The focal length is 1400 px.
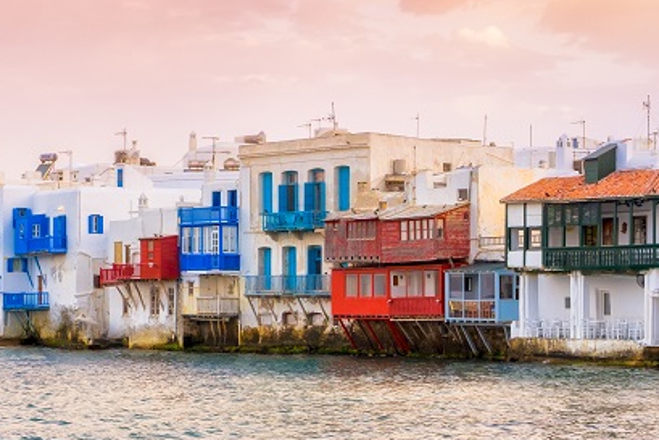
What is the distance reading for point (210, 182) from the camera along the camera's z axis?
70.7 meters

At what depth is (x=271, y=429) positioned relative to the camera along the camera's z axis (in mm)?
29119

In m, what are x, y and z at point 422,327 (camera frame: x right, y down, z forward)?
(3.86, 4.47, 57.81)

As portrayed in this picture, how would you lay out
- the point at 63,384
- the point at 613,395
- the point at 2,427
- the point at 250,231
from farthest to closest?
the point at 250,231, the point at 63,384, the point at 613,395, the point at 2,427

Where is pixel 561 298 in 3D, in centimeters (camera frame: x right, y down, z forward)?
(879, 301, 5339)

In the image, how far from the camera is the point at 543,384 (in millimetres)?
40851

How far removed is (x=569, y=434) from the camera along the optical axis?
27507 mm

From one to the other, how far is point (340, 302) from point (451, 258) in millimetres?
6248

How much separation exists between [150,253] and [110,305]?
18.0 ft

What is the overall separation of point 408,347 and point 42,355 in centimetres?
1867

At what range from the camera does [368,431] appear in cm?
2861

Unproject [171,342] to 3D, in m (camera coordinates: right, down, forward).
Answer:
(-7.83, 6.07, 68.76)

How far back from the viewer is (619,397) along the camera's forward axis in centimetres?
3616

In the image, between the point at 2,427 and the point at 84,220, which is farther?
the point at 84,220

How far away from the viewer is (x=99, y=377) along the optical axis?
48.3 meters

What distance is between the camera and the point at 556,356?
2003 inches

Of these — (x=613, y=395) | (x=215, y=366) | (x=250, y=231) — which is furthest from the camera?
(x=250, y=231)

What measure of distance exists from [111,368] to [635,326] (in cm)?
1986

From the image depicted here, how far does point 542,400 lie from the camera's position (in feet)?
117

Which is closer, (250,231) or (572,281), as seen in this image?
(572,281)

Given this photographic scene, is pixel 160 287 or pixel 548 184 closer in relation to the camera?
pixel 548 184

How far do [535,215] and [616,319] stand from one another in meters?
5.21

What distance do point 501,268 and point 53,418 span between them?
26.5 metres
